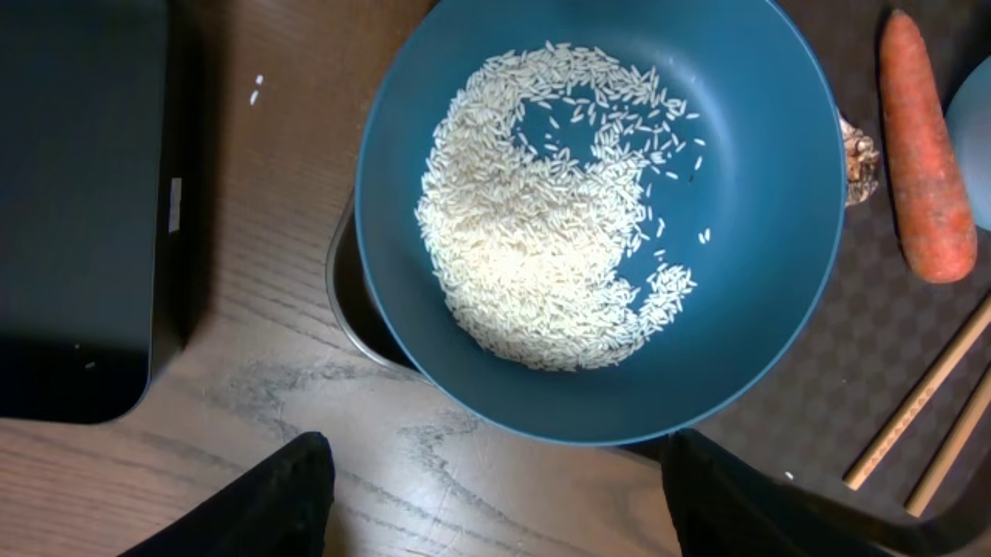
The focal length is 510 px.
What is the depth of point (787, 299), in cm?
22.2
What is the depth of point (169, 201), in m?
0.199
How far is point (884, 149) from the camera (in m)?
0.258
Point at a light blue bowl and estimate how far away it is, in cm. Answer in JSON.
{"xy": [728, 51], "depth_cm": 21.6}
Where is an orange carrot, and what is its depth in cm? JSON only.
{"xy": [926, 183], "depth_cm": 24.2}
